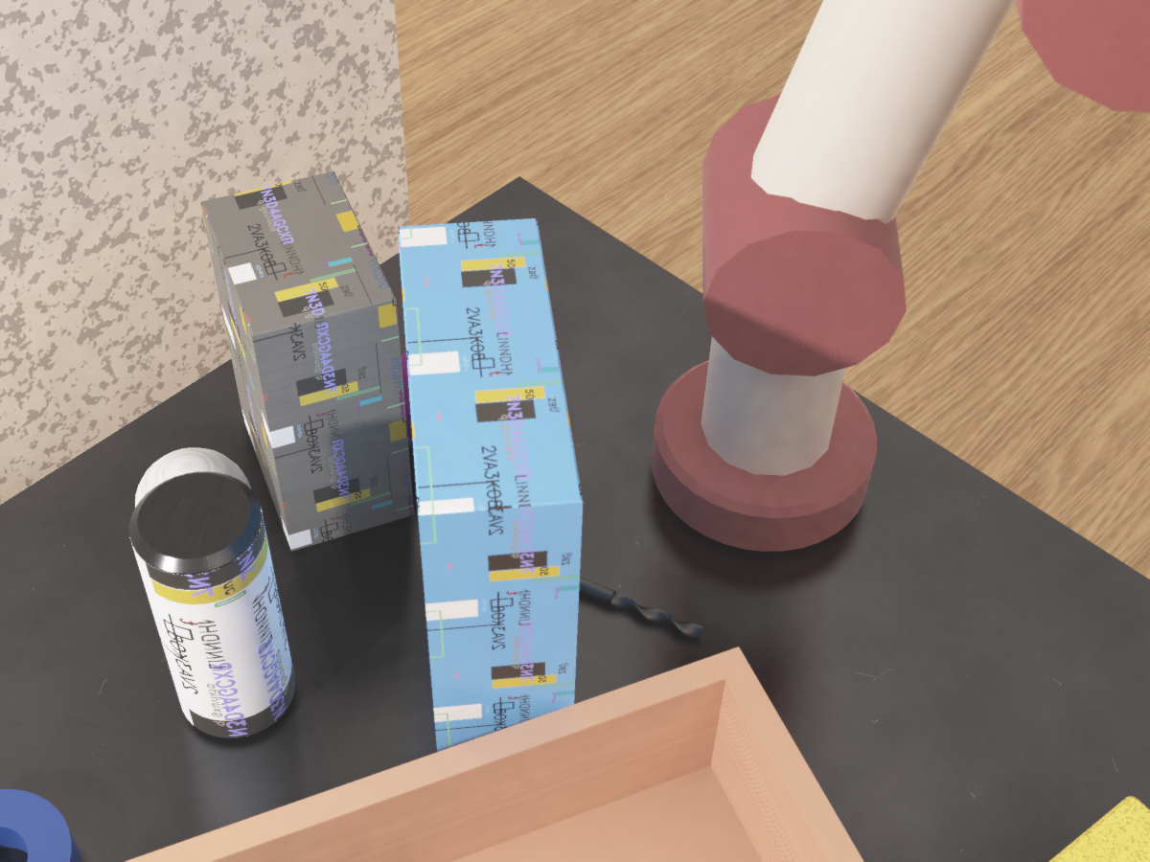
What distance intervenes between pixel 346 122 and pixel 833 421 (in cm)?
42.8

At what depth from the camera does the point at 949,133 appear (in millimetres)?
2168

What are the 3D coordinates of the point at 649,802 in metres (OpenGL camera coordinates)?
(0.033, -0.166, -0.699)

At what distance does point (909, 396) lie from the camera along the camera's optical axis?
183.2cm

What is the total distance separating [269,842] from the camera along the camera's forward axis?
1.986 ft

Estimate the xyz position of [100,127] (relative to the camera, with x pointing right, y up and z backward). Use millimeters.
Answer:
(-268, 171, -886)

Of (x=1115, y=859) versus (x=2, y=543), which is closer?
(x=1115, y=859)

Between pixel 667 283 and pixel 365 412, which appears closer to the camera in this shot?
pixel 365 412

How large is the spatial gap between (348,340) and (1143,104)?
38.1 cm

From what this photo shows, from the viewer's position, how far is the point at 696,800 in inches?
27.57

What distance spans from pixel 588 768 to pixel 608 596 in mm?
120

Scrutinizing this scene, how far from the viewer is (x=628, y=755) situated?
2.207 ft

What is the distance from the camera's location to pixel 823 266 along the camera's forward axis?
26.09 inches

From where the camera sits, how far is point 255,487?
818mm

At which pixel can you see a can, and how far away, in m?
(215, 601), 0.637 m

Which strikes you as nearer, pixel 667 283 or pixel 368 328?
pixel 368 328

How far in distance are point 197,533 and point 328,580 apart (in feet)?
0.515

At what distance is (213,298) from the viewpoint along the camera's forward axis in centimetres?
103.3
